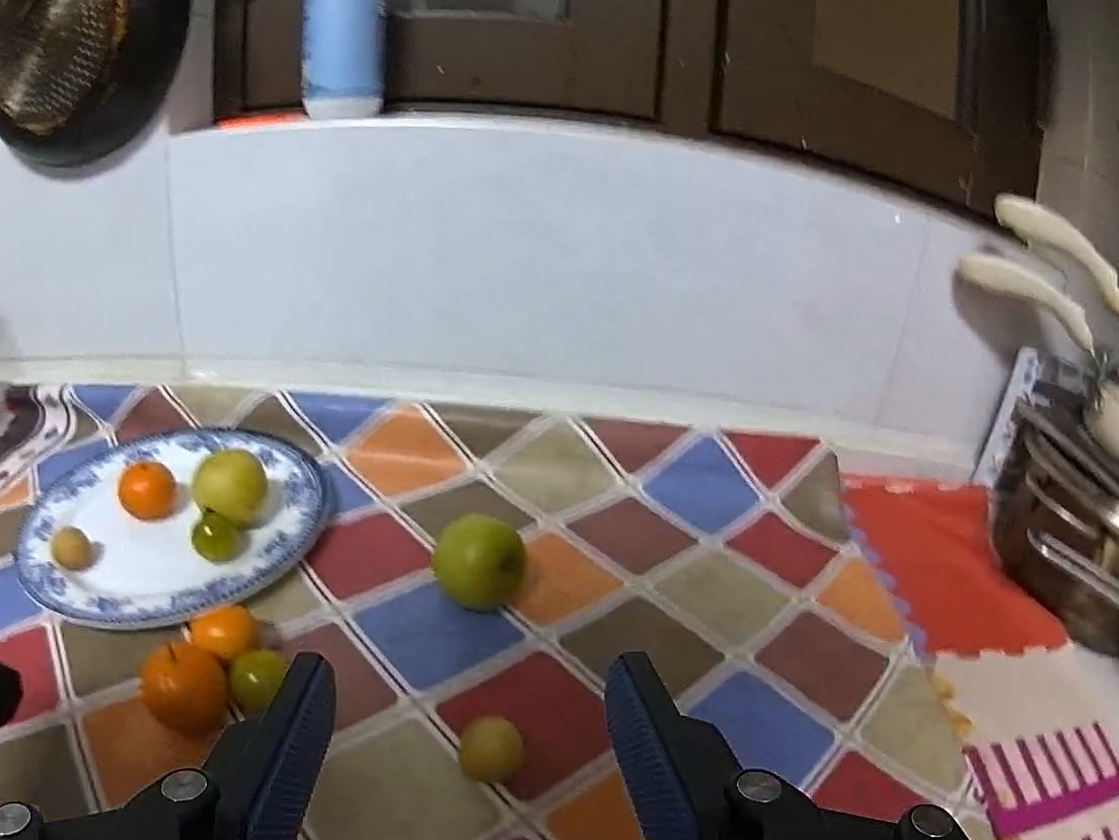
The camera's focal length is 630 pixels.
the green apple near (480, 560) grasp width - 4.8 centimetres
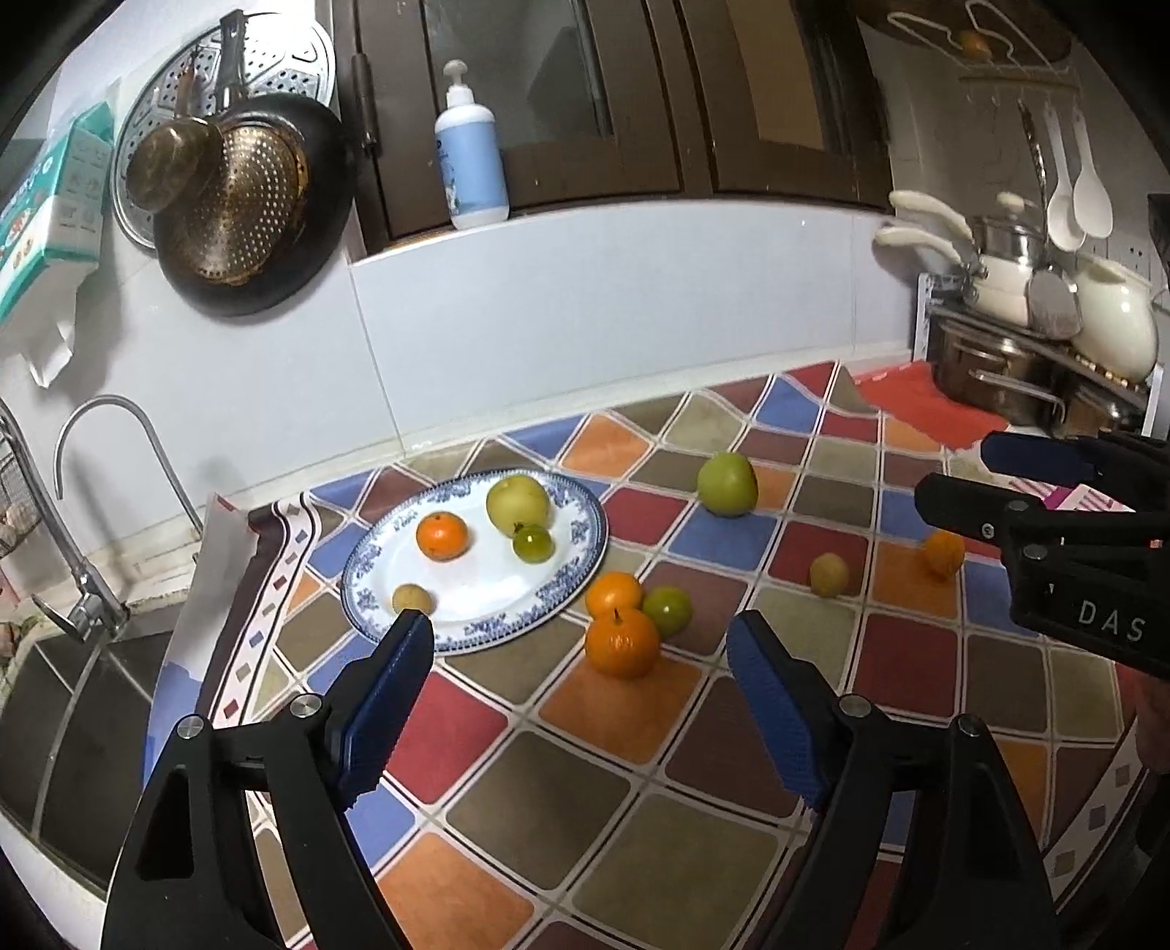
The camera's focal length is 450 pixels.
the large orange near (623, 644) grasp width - 4.0 centimetres
